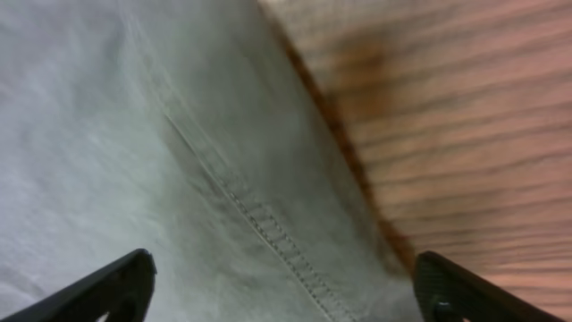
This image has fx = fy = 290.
Seen from the wrist camera, the grey cloth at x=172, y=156 is offset from the fingertips by 2 inches to the left.
